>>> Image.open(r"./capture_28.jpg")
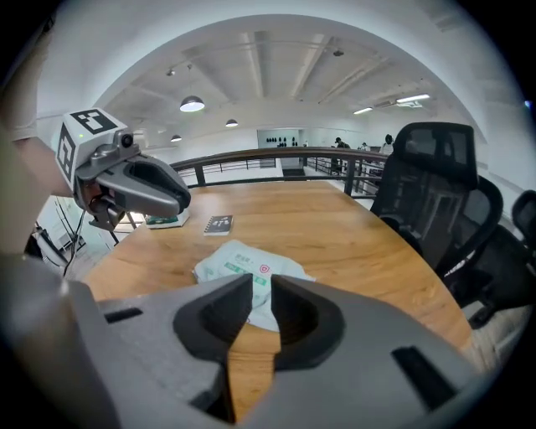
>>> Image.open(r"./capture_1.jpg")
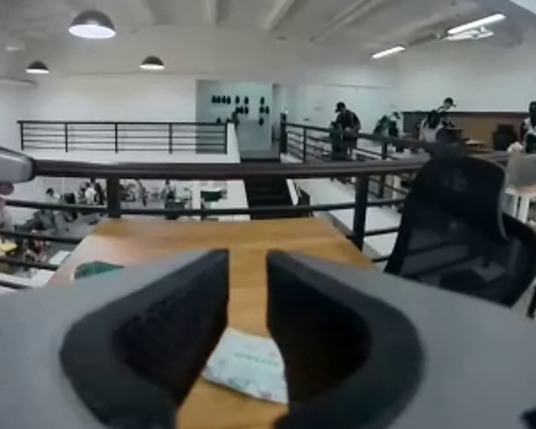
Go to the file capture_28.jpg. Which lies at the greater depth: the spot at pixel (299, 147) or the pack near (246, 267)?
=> The spot at pixel (299, 147).
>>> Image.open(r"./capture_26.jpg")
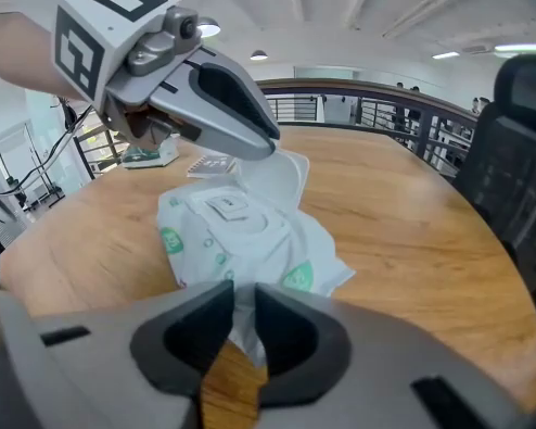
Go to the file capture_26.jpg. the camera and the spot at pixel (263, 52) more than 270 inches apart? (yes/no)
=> No.
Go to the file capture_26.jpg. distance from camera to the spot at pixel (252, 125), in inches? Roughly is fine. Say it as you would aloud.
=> Five inches.
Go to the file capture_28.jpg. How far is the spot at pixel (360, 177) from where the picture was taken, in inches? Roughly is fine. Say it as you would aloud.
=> Thirty-six inches.
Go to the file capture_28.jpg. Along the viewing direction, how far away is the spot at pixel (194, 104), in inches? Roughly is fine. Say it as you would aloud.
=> Seventy-one inches.
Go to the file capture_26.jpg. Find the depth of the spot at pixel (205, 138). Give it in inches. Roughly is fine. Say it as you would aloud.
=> Four inches.
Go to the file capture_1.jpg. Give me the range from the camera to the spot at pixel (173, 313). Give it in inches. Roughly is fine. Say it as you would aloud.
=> Three inches.
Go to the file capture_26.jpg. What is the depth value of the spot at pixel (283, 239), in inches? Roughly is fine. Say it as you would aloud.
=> Five inches.
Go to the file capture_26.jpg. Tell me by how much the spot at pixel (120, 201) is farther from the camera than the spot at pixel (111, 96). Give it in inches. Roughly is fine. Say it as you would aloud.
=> Seven inches.
